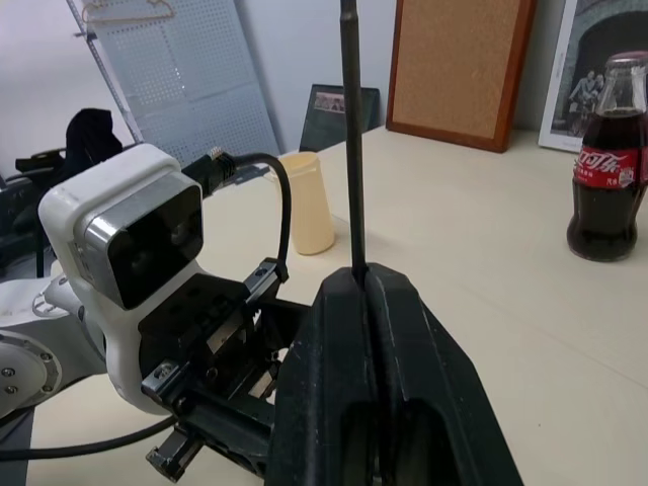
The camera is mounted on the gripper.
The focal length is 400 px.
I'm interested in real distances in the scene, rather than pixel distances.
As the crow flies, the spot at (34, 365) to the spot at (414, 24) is 72.6 cm.
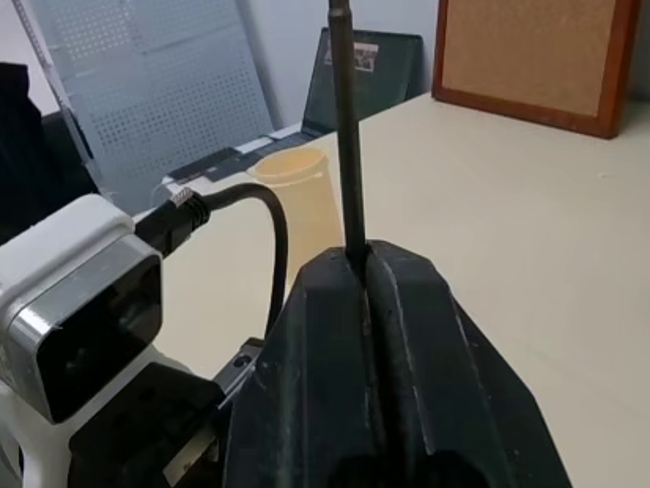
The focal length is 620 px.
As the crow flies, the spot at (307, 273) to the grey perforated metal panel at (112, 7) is 144.0 cm.
